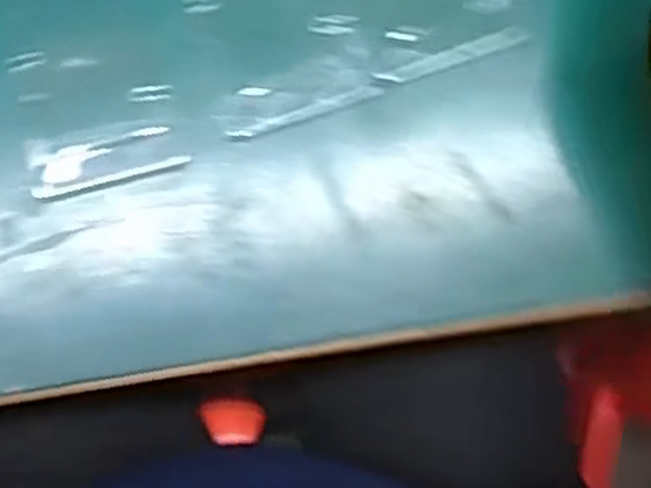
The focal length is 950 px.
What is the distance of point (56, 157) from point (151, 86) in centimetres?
5.9

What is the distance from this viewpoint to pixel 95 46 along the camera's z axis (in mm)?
458

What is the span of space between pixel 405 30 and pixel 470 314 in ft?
0.46

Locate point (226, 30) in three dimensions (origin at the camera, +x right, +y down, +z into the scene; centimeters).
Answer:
(-4.9, -10.5, 46.7)

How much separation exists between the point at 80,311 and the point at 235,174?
0.10 metres

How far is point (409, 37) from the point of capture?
0.48 metres

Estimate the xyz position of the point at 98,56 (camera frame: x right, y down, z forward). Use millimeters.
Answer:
(-112, -94, 458)

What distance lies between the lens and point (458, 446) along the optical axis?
609 mm

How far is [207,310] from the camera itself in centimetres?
46.1

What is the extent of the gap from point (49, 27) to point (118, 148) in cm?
7.0

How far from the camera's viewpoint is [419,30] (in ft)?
1.58

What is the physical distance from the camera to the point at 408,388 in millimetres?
617

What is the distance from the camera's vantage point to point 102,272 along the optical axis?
457 mm

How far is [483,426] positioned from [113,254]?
269 mm

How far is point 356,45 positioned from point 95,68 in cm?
12.9

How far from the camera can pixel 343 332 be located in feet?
1.53

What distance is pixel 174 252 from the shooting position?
46.1 centimetres

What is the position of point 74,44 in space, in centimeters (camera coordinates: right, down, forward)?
(-12.4, -10.0, 45.5)
